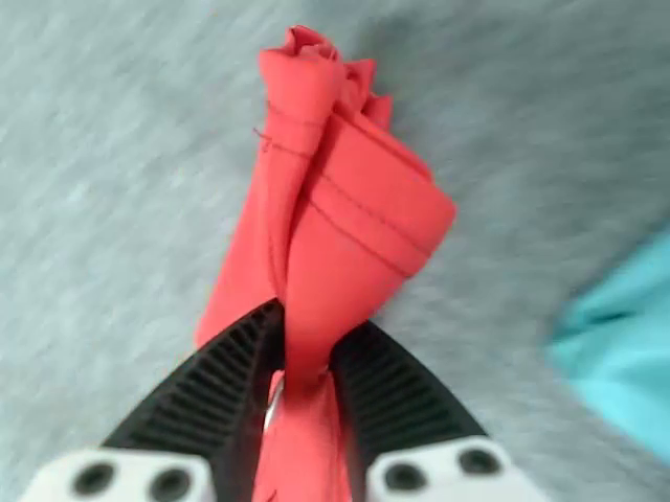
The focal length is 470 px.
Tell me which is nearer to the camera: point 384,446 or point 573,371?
point 384,446

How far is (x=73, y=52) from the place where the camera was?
274mm

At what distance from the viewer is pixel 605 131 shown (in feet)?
0.639

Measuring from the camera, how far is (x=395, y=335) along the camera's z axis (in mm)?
236

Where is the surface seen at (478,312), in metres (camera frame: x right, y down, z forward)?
(0.070, 0.031, 0.222)

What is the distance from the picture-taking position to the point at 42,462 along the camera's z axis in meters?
0.341

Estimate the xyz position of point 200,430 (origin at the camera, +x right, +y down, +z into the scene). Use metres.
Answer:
(-0.023, 0.033, 0.086)

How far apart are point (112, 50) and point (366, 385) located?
250mm

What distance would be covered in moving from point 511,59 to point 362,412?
0.561 ft

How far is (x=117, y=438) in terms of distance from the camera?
0.083 meters

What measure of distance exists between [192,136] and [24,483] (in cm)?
30.0

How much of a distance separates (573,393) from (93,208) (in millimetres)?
275

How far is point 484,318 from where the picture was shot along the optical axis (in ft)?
0.726

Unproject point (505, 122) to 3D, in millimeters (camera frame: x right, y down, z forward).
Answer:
(76, -53, 206)

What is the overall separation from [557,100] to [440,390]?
15.4 centimetres

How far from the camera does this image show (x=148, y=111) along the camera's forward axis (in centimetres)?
26.3

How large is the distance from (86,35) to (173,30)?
58mm

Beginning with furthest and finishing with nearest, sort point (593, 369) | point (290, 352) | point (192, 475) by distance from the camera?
1. point (593, 369)
2. point (290, 352)
3. point (192, 475)

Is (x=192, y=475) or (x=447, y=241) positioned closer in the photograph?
(x=192, y=475)

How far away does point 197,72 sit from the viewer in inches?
9.84

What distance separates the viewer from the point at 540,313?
21.3 cm

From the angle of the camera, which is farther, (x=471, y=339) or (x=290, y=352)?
(x=471, y=339)

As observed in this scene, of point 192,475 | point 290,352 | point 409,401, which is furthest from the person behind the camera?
point 290,352
